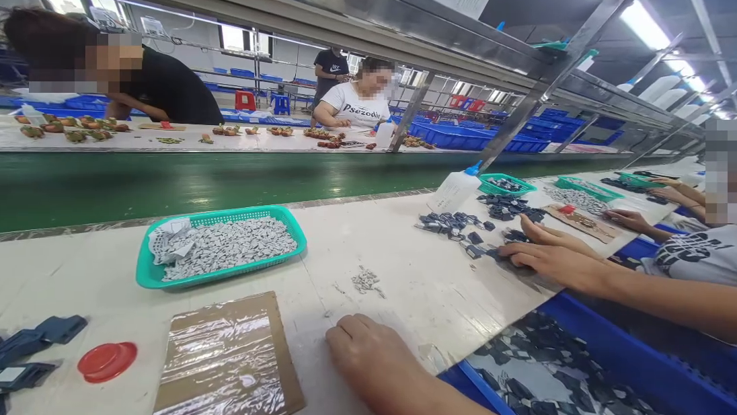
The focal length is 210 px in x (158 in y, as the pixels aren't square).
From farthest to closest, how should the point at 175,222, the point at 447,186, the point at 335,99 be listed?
the point at 335,99
the point at 447,186
the point at 175,222

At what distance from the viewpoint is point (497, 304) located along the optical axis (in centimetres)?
41.6

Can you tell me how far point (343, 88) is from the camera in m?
1.241

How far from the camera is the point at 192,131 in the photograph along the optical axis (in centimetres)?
76.0

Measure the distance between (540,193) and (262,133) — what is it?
1.318 m

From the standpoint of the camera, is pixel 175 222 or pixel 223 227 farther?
pixel 223 227

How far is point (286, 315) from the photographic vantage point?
0.289 metres

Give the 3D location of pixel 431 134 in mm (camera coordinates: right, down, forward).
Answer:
(417, -652, 1433)

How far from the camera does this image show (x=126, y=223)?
0.331 metres

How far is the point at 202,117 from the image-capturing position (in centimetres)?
89.5

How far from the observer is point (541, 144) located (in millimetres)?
2123

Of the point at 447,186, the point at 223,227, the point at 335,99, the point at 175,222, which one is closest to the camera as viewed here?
the point at 175,222

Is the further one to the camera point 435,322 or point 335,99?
point 335,99

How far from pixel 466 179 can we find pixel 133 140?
3.494 ft

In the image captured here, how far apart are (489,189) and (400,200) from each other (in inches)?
15.47

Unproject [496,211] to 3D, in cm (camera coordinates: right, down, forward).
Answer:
(38.5, 1.3, 71.0)

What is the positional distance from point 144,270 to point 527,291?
2.083ft

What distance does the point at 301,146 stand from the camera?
2.904 feet

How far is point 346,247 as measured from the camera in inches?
16.93

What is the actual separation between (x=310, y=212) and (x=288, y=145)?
1.905 ft

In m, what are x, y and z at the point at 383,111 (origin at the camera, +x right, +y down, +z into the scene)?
(0.105, -0.901, 1.445)

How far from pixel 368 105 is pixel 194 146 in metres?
1.109
